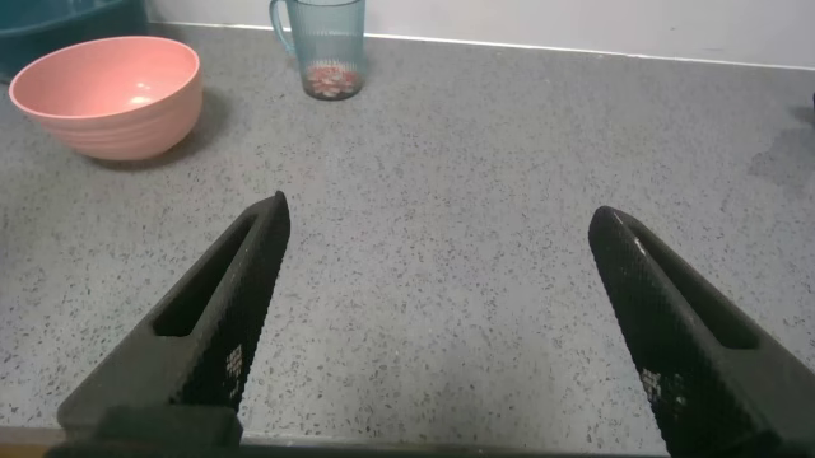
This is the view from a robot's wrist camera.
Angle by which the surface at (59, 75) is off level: 62°
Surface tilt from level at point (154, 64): 68°
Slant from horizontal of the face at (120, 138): 72°
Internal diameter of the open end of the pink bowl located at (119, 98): 137 mm
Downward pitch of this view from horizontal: 46°
